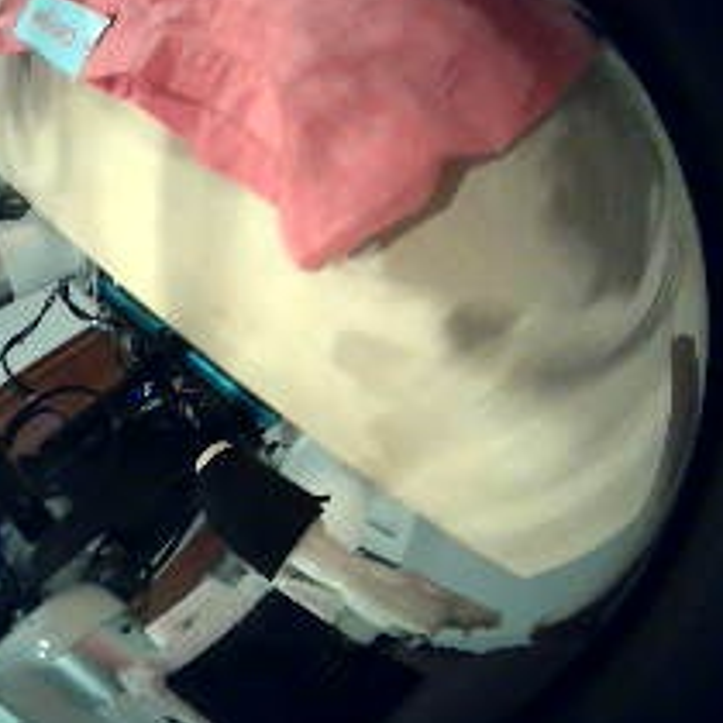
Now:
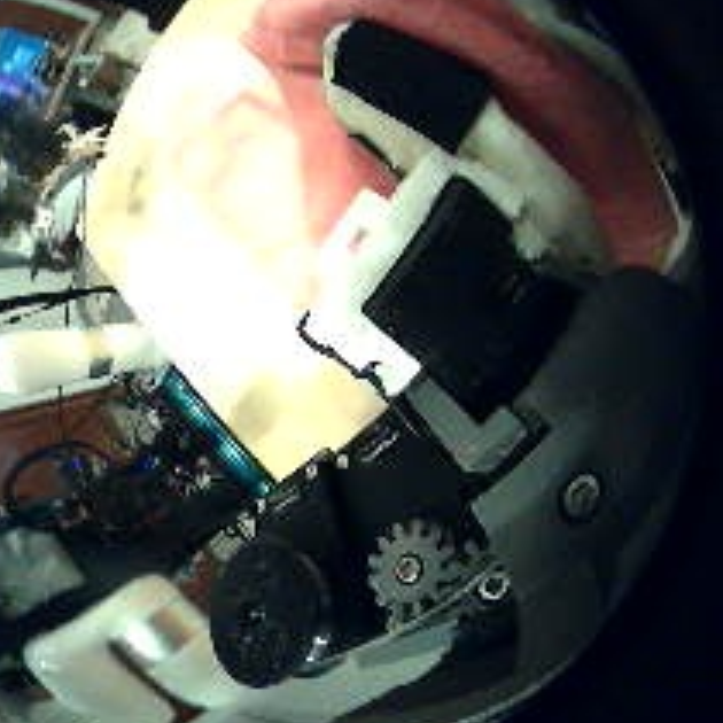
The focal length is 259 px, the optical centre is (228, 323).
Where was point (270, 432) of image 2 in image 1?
[225, 314]
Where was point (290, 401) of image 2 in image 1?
[242, 233]
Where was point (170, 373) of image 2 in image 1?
[101, 270]
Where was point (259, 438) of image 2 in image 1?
[213, 332]
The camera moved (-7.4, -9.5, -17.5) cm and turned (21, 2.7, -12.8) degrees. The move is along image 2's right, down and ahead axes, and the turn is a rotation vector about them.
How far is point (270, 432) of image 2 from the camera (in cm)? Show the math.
Match in image 1: (225, 314)
Lens distortion: small
Corrected for the turn = (225, 314) rotated by (-21, -2.7, 12.8) degrees = (203, 410)
Shift in x = 203 - 270 = -67 px
Pixels from centre = 203 - 228 = -25 px
Depth = (focal length * move right - pixels from centre * move ahead) / shift = (259 * (-7.4) - (-25) * (-17.5)) / (-67) = (-1916.6 - 437.5) / (-67) = -2354.1 / (-67) = 35.1 cm
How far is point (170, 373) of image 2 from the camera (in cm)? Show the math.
Match in image 1: (101, 270)
Lens distortion: too large to triangulate
Estimated depth ~ 53.5 cm
